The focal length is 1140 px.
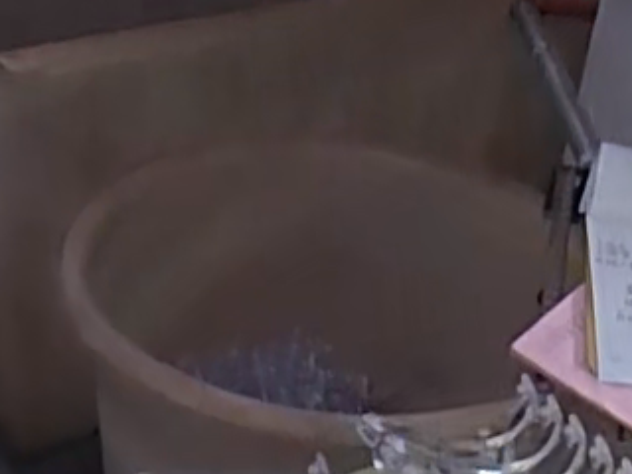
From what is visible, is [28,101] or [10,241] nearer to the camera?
[28,101]

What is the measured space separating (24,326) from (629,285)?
117.3 cm

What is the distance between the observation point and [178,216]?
4.986ft

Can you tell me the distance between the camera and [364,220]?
166.7cm

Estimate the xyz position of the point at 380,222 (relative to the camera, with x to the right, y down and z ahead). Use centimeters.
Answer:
(9.4, -2.2, 167.4)

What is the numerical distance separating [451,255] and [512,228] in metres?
0.101

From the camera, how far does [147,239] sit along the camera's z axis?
5.142 feet

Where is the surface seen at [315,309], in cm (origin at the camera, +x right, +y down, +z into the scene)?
(-0.2, 11.1, 175.0)

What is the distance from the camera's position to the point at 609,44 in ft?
5.250

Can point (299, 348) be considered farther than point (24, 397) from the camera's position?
No

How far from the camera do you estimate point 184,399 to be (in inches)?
42.91

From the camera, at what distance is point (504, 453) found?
72.7 cm

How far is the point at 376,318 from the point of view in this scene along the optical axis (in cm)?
176.5

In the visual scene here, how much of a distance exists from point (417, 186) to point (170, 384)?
67.3 centimetres

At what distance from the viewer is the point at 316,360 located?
161.8cm

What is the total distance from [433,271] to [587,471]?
1.005 metres

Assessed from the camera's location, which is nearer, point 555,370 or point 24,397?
point 555,370

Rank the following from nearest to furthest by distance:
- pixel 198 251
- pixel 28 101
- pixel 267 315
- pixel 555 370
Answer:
pixel 555 370
pixel 28 101
pixel 198 251
pixel 267 315

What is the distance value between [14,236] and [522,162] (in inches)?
30.99

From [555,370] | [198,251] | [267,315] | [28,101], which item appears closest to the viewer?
[555,370]

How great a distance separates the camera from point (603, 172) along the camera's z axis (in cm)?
98.1

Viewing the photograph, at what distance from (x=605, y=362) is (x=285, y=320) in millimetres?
955

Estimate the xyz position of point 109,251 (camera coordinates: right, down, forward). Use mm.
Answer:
(-290, 21, 1608)
